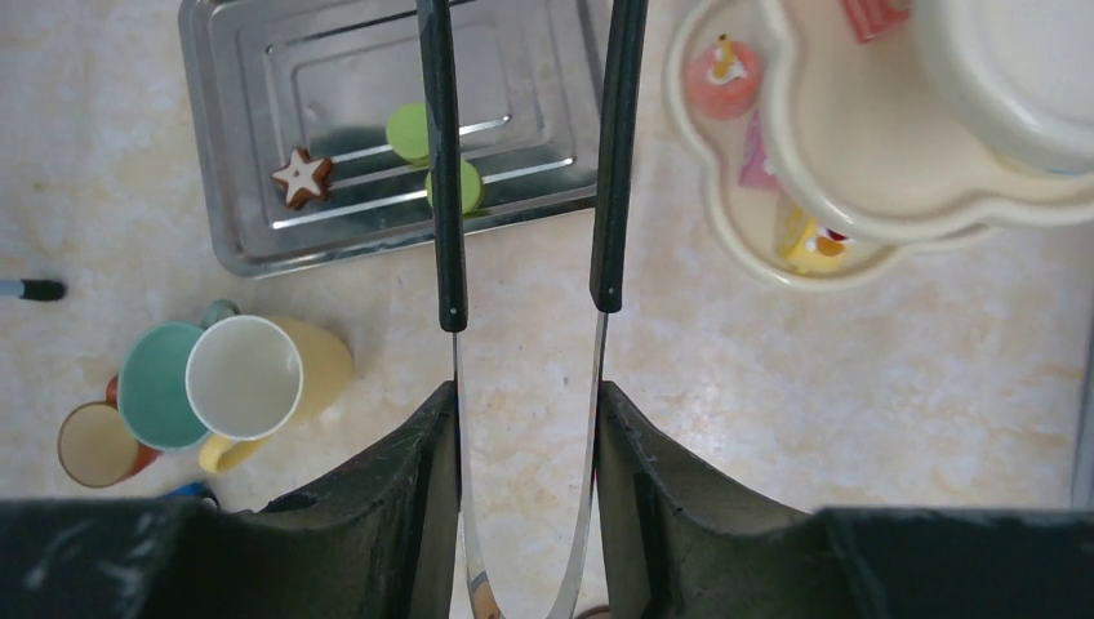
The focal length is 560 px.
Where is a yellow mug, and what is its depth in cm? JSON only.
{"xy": [267, 364], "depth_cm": 39.6}
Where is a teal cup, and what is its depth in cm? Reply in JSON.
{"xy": [161, 419], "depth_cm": 41.5}
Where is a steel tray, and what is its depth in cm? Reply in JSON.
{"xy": [302, 65], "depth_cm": 46.7}
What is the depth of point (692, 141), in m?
0.422
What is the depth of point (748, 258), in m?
0.415
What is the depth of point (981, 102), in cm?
18.7
